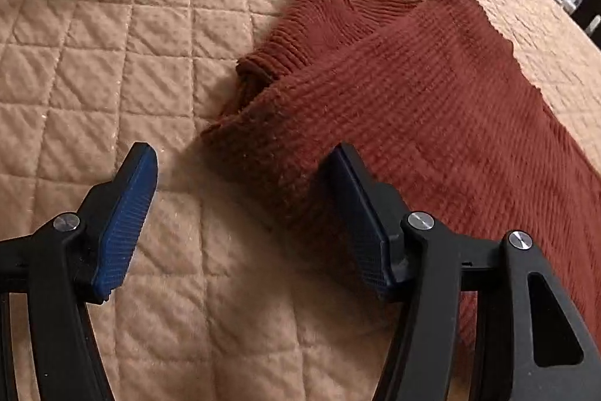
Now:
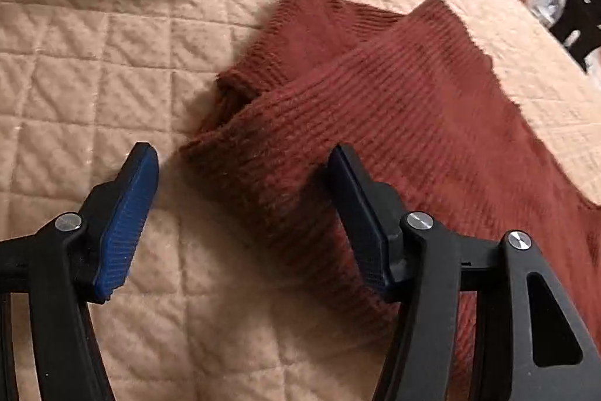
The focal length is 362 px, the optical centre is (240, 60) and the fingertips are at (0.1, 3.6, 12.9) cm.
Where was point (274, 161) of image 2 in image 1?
[294, 142]
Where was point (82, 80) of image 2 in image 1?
[106, 69]
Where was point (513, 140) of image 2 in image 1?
[534, 124]
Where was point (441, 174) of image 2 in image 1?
[460, 156]
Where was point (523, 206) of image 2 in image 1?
[544, 190]
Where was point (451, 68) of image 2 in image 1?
[470, 52]
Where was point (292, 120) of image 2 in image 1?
[309, 103]
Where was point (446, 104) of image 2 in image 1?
[465, 87]
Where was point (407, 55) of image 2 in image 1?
[425, 40]
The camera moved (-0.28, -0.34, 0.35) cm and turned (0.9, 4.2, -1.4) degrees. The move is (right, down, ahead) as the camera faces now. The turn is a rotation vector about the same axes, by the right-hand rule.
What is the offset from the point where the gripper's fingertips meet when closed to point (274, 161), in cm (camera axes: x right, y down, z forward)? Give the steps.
Same point in image 1: (294, 142)
Lens distortion: small
Corrected for the turn = (294, 142) rotated by (-0.9, -4.2, 1.4) degrees = (265, 148)
Shift in y = 148 − 161 = -13 px
Pixels from centre = 148 − 60 = 88 px
Depth = (focal length × move down − pixels from centre × move ahead) ÷ shift = (362 × (-0.34) − 88 × 0.35) ÷ (-13) = (-123.08 − 30.8) ÷ (-13) = -153.88 ÷ (-13) = 11.8 cm
Right of the camera = (x − centre x) × depth ÷ focal length = (274 − 240) × 11.8 ÷ 362 = 1.1 cm
Down from the camera = (y − centre y) × depth ÷ focal length = (161 − 60) × 11.8 ÷ 362 = 3.3 cm
From the fingertips = (right, down, depth) − fingertips = (1.1, 3.3, 11.8) − (0.1, 3.6, 12.9) = (1.0, -0.3, -1.1) cm
Between the fingers? yes
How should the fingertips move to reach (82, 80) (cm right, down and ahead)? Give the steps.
Same point in image 1: (106, 69)
Lens distortion: small
Corrected for the turn = (106, 69) rotated by (-0.9, -4.2, 1.4) degrees = (75, 71)
Shift in y = 71 − 80 = -9 px, too small to triangulate
Depth ≈ 13.7 cm
Right of the camera ≈ -6.4 cm
Down from the camera ≈ 0.8 cm
From the fingertips = (right, down, depth) − fingertips = (-6.4, 0.8, 13.7) − (0.1, 3.6, 12.9) = (-6.5, -2.8, 0.8) cm
Between the fingers? no
